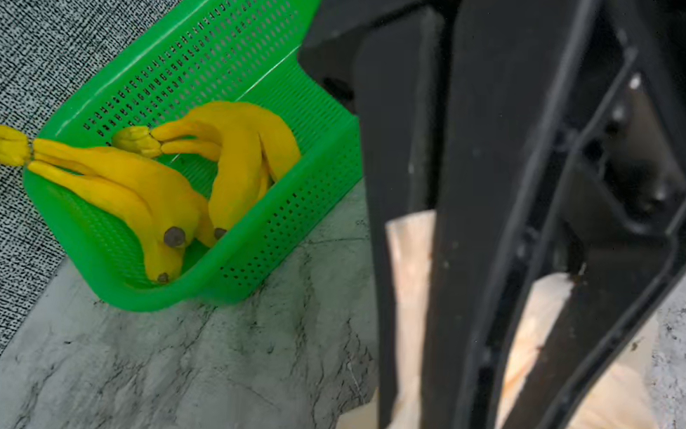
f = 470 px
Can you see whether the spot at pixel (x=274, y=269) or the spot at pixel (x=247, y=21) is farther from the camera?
the spot at pixel (x=247, y=21)
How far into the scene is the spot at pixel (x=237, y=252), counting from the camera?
40.5 centimeters
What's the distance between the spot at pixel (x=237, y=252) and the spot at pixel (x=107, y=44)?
34.4 centimeters
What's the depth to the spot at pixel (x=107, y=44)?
62.7 centimeters
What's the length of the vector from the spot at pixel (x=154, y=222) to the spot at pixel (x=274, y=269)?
10.1 centimeters
